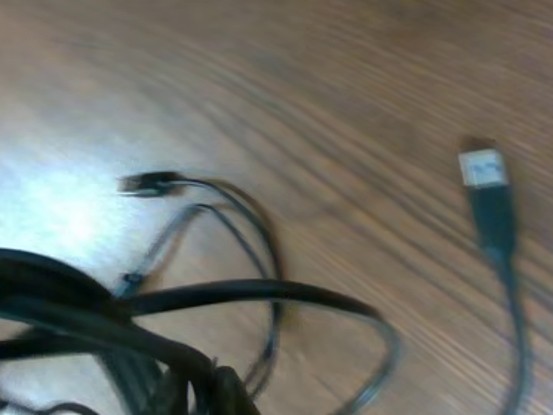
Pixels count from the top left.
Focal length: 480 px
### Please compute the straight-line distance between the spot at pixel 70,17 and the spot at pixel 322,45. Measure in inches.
~7.2 in.

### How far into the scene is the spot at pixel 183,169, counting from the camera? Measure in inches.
~10.5 in.

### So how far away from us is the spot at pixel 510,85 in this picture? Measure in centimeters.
~19.9 cm.

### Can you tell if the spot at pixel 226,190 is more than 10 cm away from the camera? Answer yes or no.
Yes.

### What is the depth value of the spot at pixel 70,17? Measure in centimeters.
~30.7 cm.

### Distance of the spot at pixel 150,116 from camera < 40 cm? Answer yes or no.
Yes.

